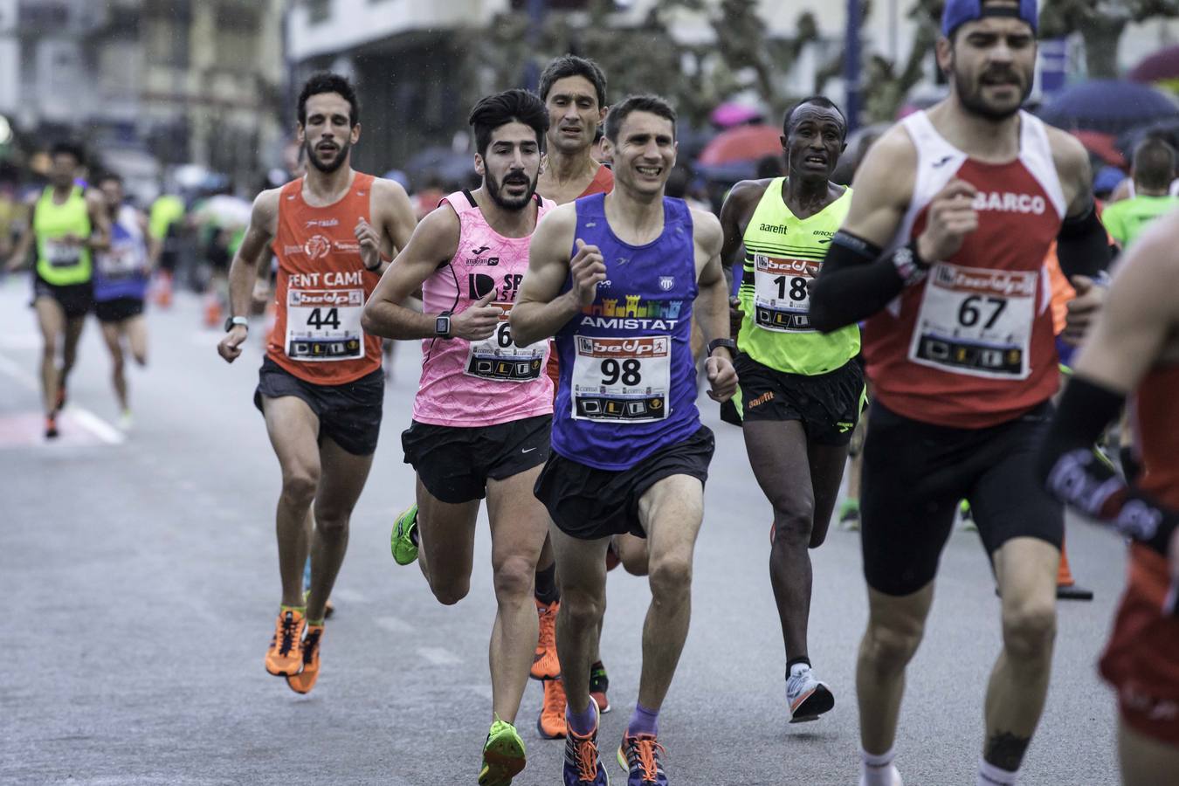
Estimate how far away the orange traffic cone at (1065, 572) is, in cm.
1781.2
